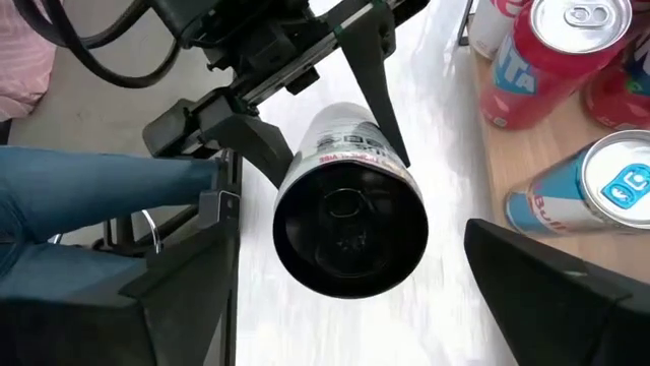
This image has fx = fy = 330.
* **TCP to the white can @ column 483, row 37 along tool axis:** 0.23 meters.
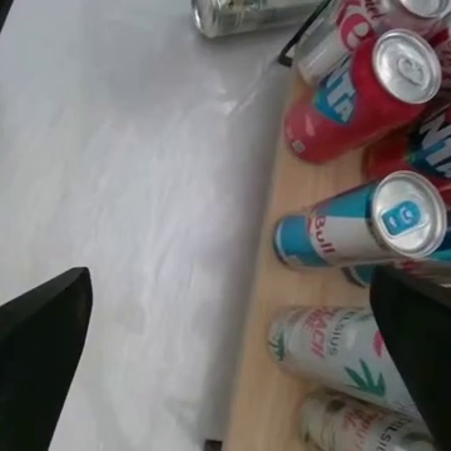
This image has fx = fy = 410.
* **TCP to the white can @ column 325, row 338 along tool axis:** 0.12 meters.
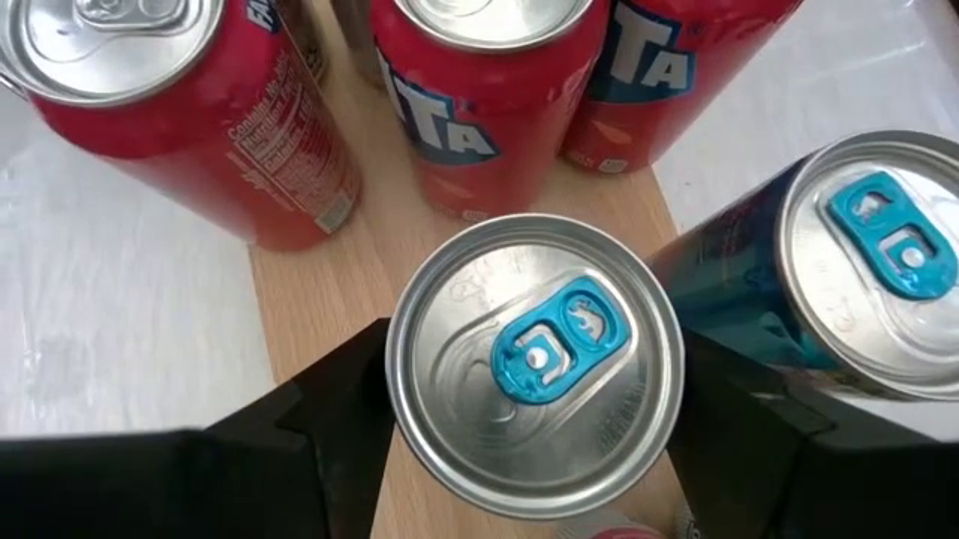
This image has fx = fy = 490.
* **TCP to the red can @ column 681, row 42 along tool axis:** 0.05 meters.
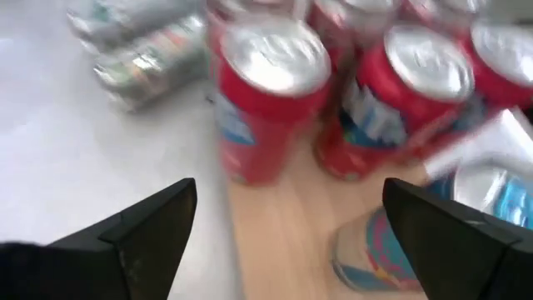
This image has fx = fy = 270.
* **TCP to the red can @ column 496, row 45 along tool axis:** 0.09 meters.
